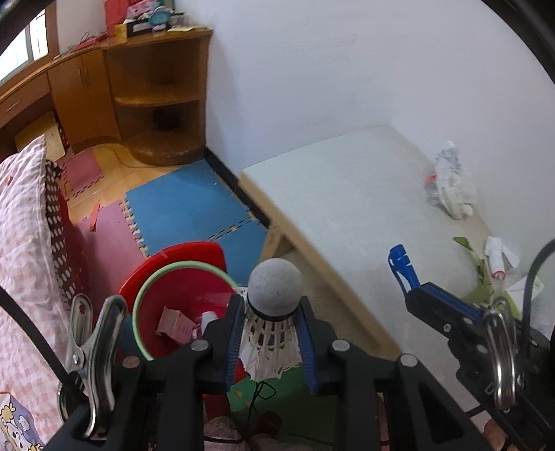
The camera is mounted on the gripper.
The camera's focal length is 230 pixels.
- Now find how far the surface at (171, 343) is from the surface at (328, 337). Give it in meters. Leave out the unit.
= 0.577
- Pick the nearer of the surface at (379, 173) and the surface at (182, 139).
= surface at (379, 173)
- Ranking the surface at (328, 337) and the surface at (171, 343) by distance from the camera, which comes out farther?
= surface at (171, 343)
- Q: distance between the surface at (329, 267) and the surface at (182, 139) (meters)? Leave out the unit.
= 1.343
